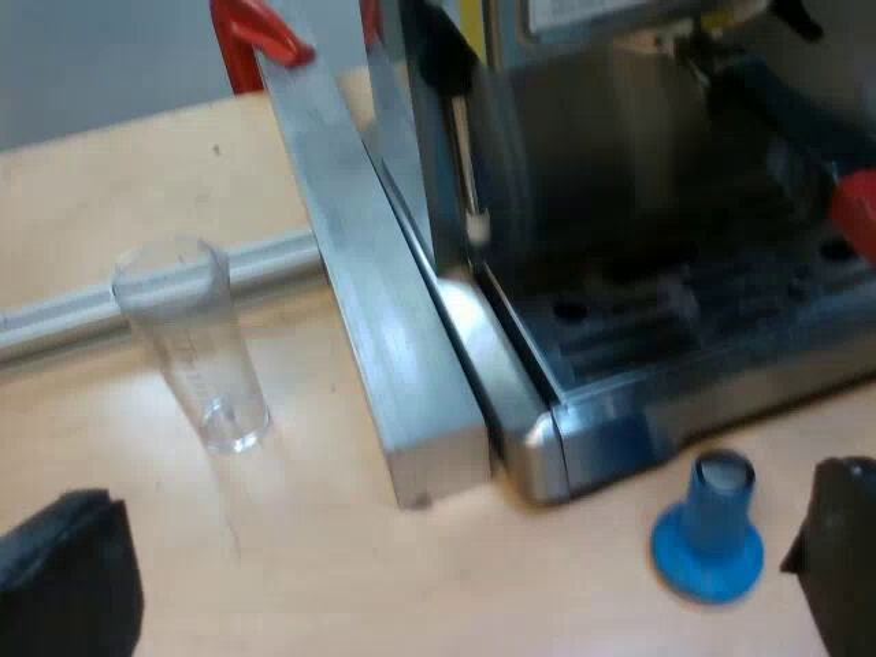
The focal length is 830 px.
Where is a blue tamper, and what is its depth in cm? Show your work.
Pixel: (706, 548)
Edge pixels: (654, 526), (752, 526)
Size in pixels = 752 - 654 = 98 px
Real size ≈ 4.5 cm
Distance from the camera = focal length * real size / size in pixels = 830 * 4.5 / 98 = 38.1 cm
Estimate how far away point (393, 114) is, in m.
0.486
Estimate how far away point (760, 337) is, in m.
0.416
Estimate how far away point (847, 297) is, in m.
0.426
